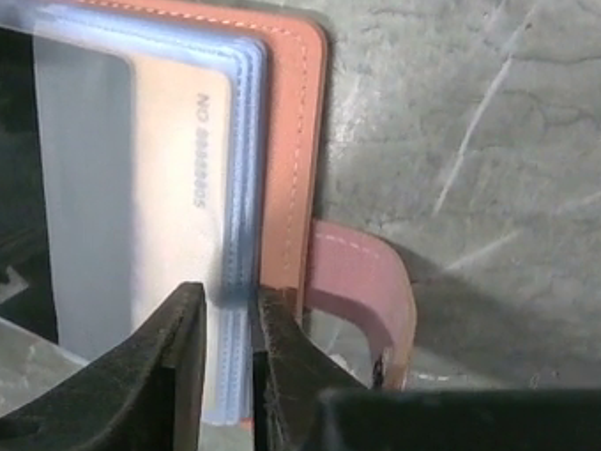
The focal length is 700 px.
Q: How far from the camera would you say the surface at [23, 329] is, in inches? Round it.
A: It's roughly 8 in from the lens.
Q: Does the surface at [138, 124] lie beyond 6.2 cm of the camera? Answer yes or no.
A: Yes
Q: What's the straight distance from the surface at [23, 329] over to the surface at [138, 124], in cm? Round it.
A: It comes to 10 cm.
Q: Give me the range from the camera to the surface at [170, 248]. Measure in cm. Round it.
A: Roughly 15 cm from the viewpoint.
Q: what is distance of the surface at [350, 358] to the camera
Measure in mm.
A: Roughly 155 mm.
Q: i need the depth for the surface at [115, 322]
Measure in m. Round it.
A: About 0.17 m from the camera.
